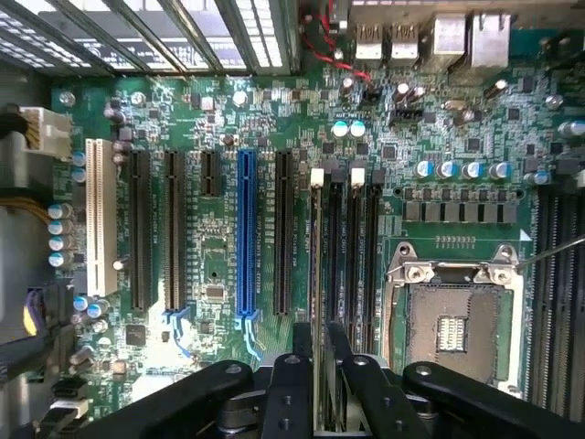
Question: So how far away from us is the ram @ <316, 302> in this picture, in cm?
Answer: About 20.2 centimeters.

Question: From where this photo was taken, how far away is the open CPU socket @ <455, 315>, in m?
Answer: About 0.200 meters.

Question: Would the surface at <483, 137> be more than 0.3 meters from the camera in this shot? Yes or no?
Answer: No.

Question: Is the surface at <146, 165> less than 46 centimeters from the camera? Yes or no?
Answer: Yes.

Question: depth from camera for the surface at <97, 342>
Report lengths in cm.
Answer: About 21.3 centimeters.

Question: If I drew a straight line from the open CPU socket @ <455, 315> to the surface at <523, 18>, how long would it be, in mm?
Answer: About 153 millimeters.

